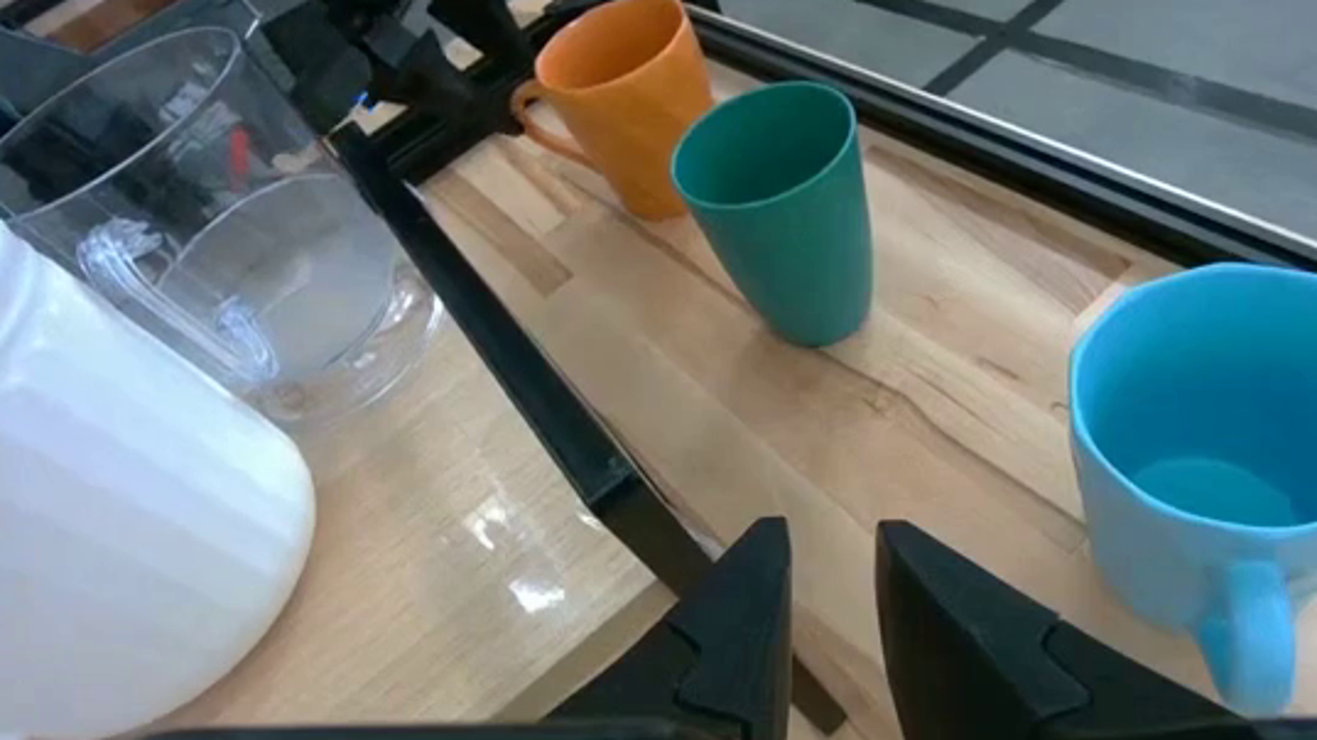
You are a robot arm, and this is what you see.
- If I'm looking through this camera, how far away is the dark green tapered cup located at [766, 162]?
- I'd say 365 millimetres.
- How wide is the dark green tapered cup located at [766, 162], so I know how far to open the claw?
- It's about 68 millimetres across.
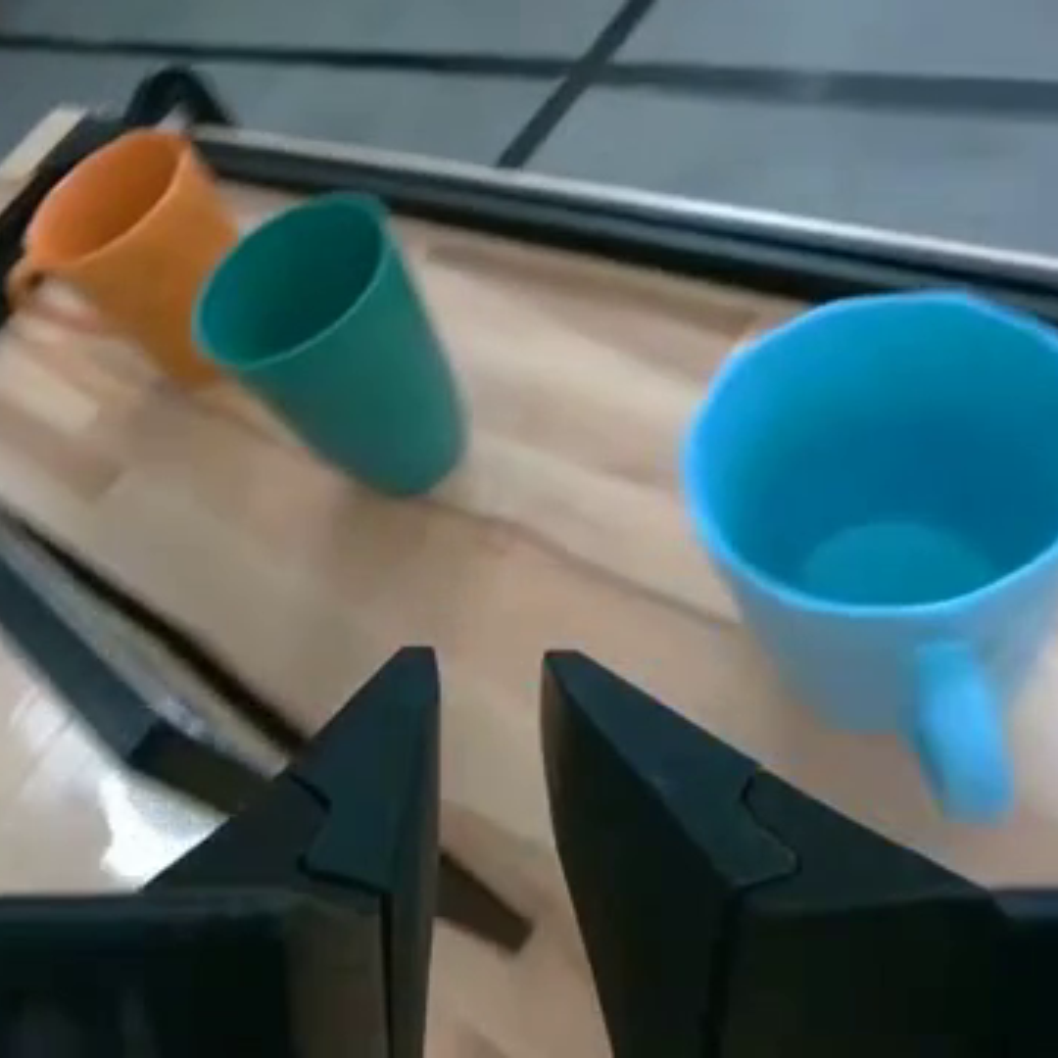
- If I'm looking through this camera, how far away is the dark green cup located at [357, 377]?
- I'd say 325 millimetres.
- How wide is the dark green cup located at [357, 377], so I know how far to open the claw?
- It's about 65 millimetres across.
